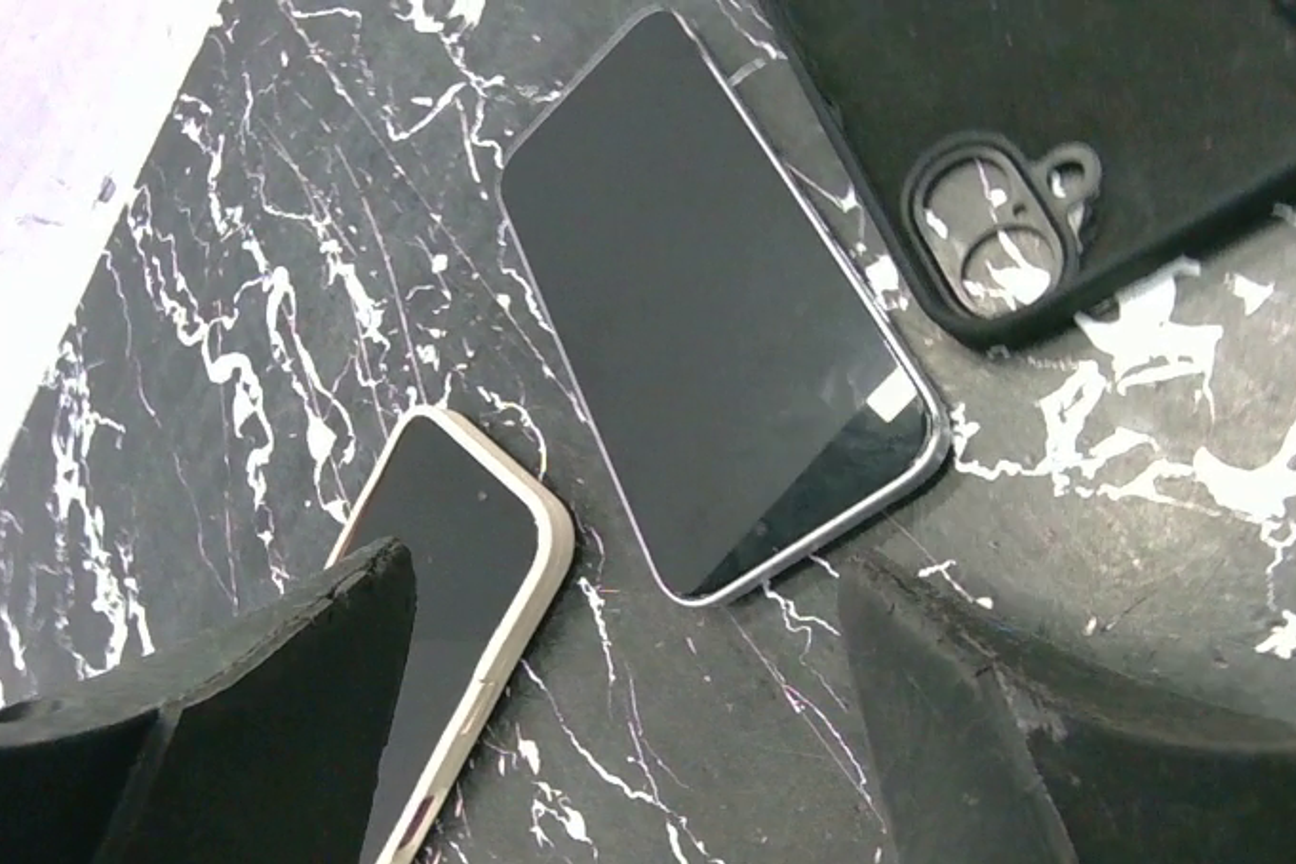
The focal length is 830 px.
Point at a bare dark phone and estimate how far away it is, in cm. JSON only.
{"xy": [720, 305], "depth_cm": 18.5}
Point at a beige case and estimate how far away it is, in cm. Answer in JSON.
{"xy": [453, 571], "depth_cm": 22.3}
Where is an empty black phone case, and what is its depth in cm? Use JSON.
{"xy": [1138, 115], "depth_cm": 14.3}
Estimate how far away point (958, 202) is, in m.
0.16
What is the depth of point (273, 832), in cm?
9.2
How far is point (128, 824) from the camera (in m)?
0.07
